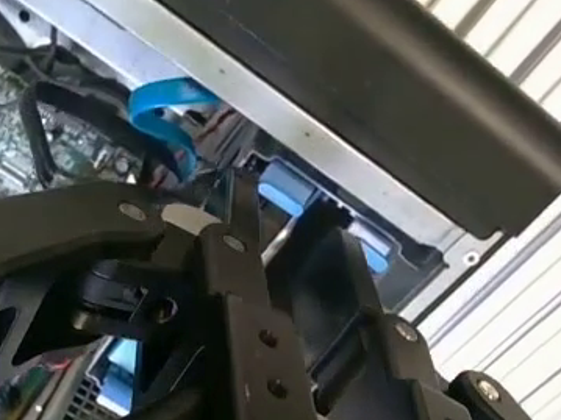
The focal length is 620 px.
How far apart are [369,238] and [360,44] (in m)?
0.061

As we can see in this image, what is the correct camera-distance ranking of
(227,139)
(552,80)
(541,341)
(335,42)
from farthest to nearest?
(541,341)
(552,80)
(227,139)
(335,42)

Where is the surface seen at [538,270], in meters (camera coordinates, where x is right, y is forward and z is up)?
(0.152, 0.365, -0.036)

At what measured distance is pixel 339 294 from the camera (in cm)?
13.9

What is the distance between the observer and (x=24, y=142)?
33.4 cm

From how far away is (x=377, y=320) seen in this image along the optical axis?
0.126 meters

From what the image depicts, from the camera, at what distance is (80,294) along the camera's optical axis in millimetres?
103

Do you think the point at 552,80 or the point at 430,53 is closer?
the point at 430,53

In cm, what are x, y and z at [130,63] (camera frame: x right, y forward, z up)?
(-5.7, 23.5, 5.5)

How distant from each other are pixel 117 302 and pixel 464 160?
106 millimetres

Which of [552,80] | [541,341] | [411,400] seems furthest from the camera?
[541,341]

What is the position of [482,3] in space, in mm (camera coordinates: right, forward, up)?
(97, 305, 99)

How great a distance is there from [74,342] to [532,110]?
134 mm

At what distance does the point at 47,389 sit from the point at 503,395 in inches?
10.92

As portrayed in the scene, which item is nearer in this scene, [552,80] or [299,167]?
[299,167]

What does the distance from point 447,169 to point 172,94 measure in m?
0.079

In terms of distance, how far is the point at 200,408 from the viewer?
8.2 centimetres

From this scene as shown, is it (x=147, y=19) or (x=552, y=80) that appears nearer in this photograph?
(x=147, y=19)

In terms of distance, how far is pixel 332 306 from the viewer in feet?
0.458

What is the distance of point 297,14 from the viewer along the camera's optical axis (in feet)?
0.518

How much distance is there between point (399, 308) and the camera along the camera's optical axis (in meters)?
0.198

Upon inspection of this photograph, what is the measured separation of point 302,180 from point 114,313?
9.6cm

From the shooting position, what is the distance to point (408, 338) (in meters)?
0.123
